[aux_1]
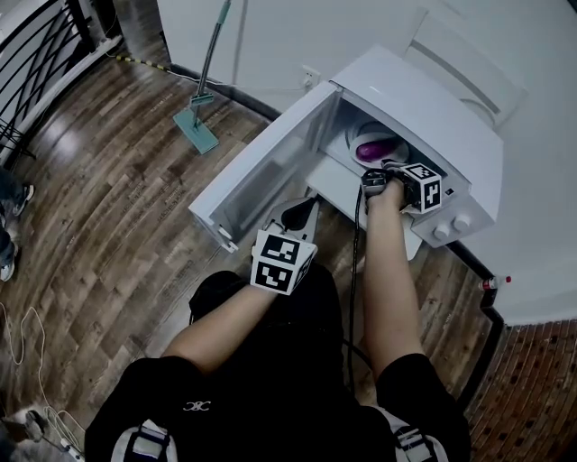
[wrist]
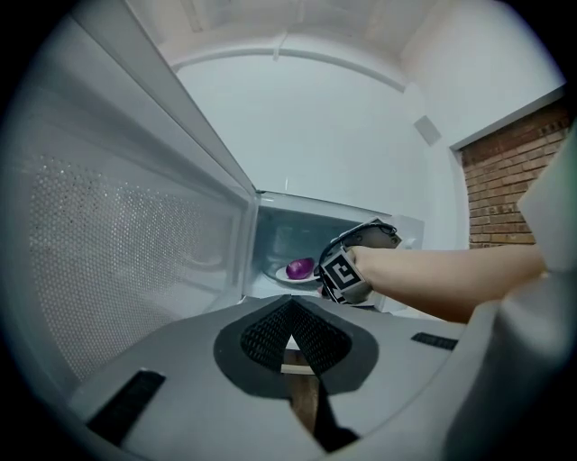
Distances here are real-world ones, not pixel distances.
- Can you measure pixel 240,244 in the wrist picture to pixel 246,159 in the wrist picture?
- 54.3 cm
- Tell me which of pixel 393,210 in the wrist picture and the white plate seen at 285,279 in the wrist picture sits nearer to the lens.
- The white plate seen at 285,279 in the wrist picture
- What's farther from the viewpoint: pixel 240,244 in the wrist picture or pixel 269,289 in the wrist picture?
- Pixel 269,289 in the wrist picture
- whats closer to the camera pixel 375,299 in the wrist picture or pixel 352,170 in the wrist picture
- Pixel 375,299 in the wrist picture
